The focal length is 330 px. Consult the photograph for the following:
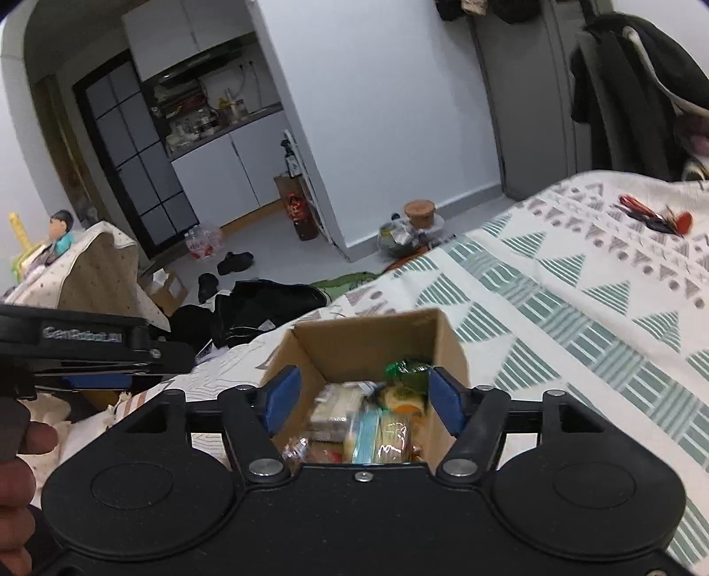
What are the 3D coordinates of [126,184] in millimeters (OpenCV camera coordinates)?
(-2074, -928, 2227)

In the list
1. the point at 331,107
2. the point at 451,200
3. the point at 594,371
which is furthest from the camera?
the point at 451,200

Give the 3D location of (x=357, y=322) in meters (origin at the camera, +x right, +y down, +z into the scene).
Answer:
(-0.006, 0.026, 0.281)

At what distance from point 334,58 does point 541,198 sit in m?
0.978

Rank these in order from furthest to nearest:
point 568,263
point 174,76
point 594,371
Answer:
point 174,76 → point 568,263 → point 594,371

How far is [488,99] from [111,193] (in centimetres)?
293.3

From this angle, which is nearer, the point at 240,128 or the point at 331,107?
the point at 331,107

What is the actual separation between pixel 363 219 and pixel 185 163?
149.8cm

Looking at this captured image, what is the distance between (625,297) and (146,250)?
321.3cm

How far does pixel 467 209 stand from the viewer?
153.3cm

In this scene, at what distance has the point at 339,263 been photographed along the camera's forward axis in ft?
4.854

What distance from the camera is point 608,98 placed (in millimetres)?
475

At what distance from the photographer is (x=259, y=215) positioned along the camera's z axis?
2.349 meters

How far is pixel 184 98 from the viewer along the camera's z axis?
80.72 inches

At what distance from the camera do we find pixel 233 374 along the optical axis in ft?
1.326

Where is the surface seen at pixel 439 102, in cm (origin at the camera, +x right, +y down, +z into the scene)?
(32.7, -82.1, 124.6)

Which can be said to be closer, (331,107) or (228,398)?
(228,398)

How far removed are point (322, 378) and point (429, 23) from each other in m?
1.448

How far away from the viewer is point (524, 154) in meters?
1.309

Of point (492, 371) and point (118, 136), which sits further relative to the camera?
point (118, 136)

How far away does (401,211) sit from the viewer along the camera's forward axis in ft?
4.723

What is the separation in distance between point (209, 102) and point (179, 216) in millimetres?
1026

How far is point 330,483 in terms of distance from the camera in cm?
5.3
